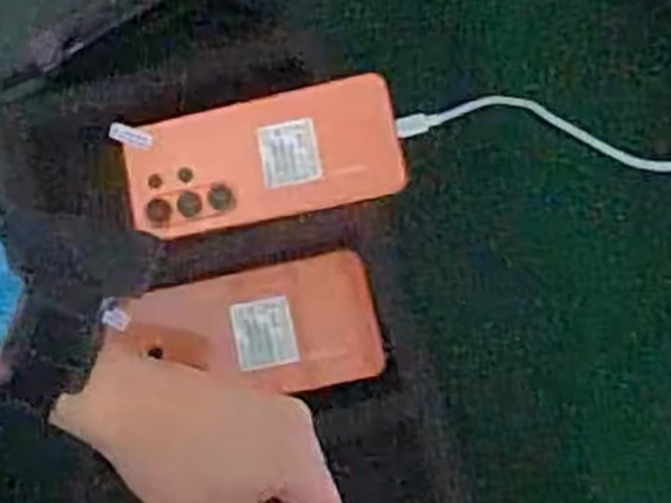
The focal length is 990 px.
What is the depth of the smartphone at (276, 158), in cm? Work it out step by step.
Edges: (126, 187), (397, 130)
Real span parallel to the image plane ≈ 17.4 cm
Apparent span = sqrt((397 - 126)^2 + (187 - 130)^2) = 277 px
Distance = focal length * real span / apparent span = 990 * 17.4 / 277 = 62.2 cm
